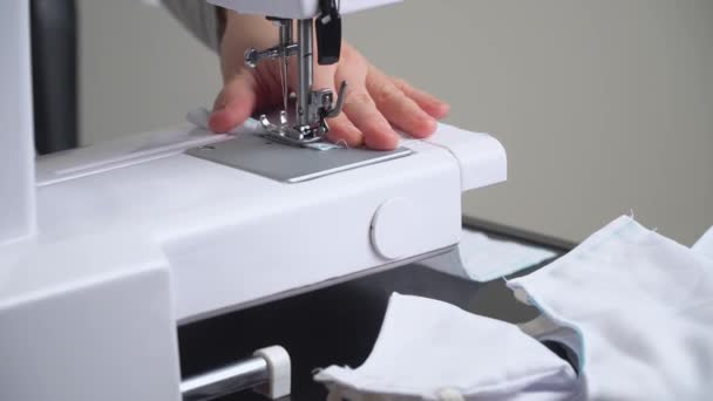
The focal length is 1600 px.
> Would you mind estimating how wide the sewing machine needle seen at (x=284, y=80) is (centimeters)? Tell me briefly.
I'd estimate 0.2 centimetres.
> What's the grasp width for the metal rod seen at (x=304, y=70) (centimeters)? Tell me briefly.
Maybe 0.6 centimetres.
